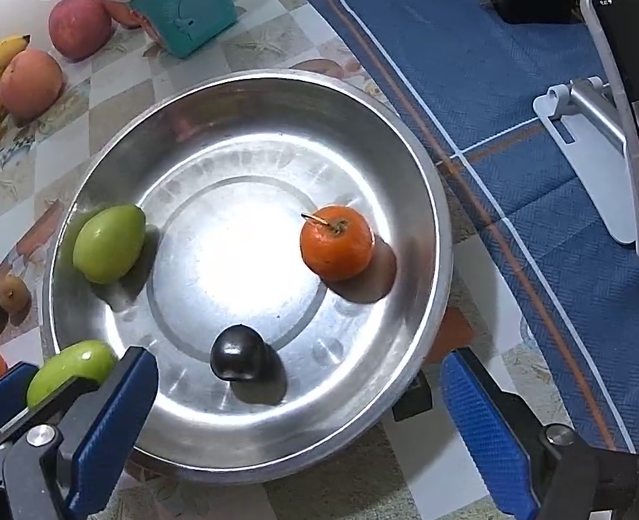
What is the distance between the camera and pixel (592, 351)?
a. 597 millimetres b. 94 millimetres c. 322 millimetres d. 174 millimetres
d.
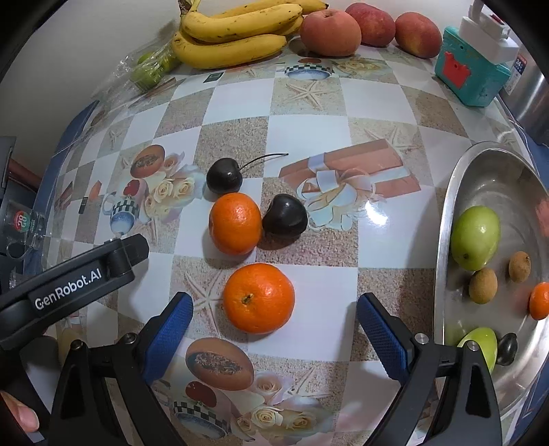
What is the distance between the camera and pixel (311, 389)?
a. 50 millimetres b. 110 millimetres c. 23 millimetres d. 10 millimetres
b.
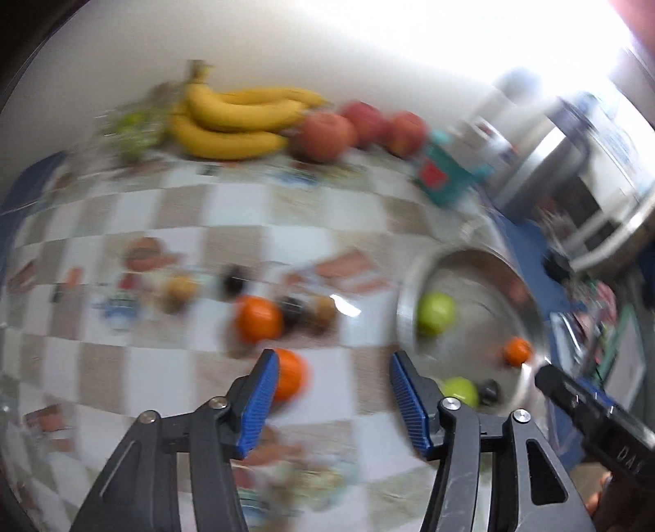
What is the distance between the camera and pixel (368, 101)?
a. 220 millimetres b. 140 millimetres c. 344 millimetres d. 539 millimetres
c.
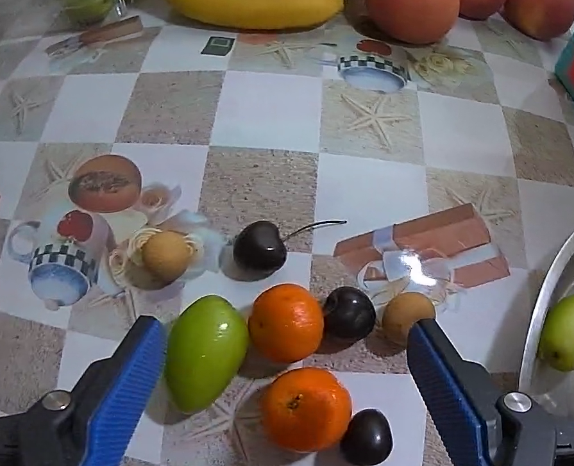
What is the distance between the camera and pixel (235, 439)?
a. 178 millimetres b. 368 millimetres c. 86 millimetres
a.
